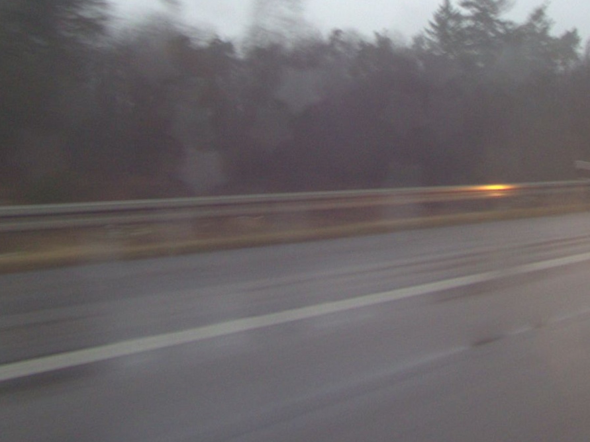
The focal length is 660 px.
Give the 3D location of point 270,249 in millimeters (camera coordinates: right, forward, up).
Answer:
(-364, 10051, -403)

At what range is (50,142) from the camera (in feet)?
162

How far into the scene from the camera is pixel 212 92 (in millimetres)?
45851

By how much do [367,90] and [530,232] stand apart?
18.9 meters

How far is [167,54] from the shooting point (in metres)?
45.8

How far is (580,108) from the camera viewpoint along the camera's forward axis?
61558mm

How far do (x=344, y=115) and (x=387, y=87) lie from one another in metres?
2.47

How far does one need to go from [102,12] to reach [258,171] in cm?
2609

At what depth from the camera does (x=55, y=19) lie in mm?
48797

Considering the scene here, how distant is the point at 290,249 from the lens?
1027cm

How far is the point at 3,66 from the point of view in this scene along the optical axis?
196 feet

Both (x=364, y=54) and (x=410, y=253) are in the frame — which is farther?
(x=364, y=54)

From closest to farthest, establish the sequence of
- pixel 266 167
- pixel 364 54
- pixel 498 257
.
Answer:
pixel 498 257
pixel 266 167
pixel 364 54

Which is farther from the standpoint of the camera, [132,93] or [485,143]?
[132,93]

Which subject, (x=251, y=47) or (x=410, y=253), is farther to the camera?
(x=251, y=47)

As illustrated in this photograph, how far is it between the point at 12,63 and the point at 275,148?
3013cm

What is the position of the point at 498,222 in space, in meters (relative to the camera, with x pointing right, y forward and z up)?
(4.40, 14.09, -0.03)

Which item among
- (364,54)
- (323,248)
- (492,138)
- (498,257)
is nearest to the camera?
(498,257)

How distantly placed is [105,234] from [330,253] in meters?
12.7

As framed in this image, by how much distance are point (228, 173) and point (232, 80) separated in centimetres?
1548

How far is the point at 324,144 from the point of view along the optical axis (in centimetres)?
3640

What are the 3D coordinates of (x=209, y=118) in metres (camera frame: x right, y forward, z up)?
(-5.57, 42.85, 6.45)

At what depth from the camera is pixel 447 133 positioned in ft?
109
